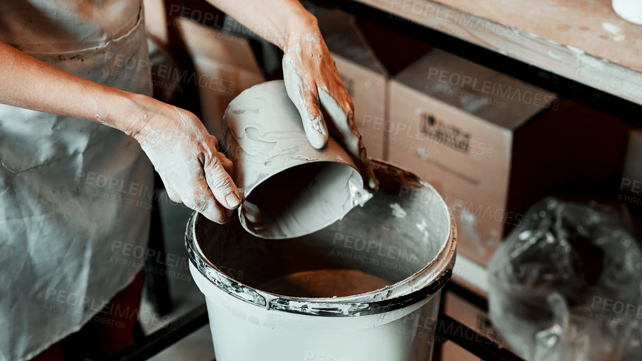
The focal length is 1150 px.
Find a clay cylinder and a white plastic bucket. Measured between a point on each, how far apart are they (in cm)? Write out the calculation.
Clay cylinder: pixel (286, 166), depth ≈ 116.1 cm
White plastic bucket: pixel (329, 335), depth ≈ 115.2 cm
Offset in the image plane ≈ 17.5 cm
Depth offset = 116.1 - 115.2 = 0.9 cm
Distance = √(offset in the image plane² + depth offset²) = √(17.5² + 0.9²) = 17.5 cm
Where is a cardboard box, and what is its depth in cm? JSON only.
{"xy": [494, 144], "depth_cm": 172.1}
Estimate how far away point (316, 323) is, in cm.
114.0
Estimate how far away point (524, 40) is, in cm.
145.2
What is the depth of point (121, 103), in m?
1.152
